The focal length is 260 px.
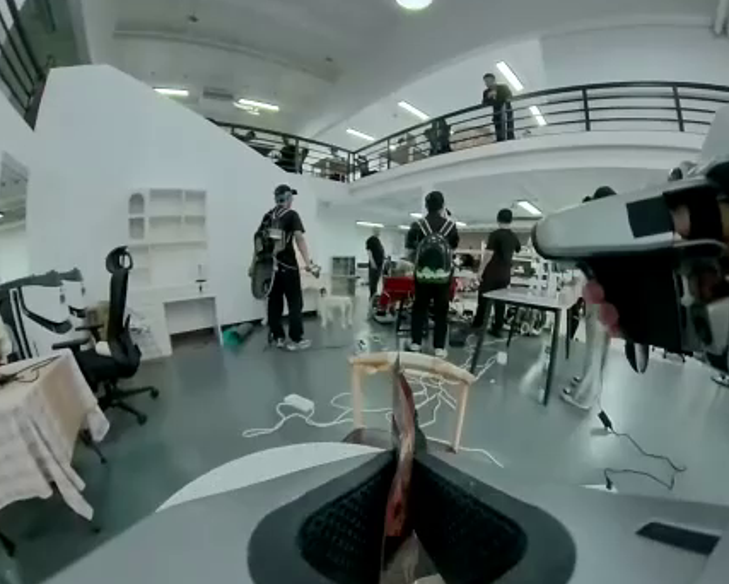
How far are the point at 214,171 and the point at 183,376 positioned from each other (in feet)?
10.36

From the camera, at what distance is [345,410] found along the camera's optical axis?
2.08m

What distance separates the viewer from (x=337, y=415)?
2.01 m

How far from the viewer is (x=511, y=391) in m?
2.24

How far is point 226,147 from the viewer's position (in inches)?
156.32

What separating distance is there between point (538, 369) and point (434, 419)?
1807mm

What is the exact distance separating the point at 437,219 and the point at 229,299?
11.582 feet

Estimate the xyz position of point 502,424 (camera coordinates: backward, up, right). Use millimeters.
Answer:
(-1751, -1080, 1126)

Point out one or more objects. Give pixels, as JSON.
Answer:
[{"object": "thin reddish tea bag", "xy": [402, 467]}]

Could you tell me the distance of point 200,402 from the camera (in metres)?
2.16

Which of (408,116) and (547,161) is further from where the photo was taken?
(408,116)

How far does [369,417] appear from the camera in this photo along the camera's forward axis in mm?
1961

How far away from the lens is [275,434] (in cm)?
173.9

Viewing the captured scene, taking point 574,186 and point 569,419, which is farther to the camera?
point 574,186

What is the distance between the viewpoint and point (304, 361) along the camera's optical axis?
126.56 inches

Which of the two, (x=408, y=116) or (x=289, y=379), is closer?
(x=289, y=379)

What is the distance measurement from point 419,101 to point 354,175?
3.58m

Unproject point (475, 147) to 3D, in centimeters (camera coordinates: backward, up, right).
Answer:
(-441.4, 283.1, 202.7)
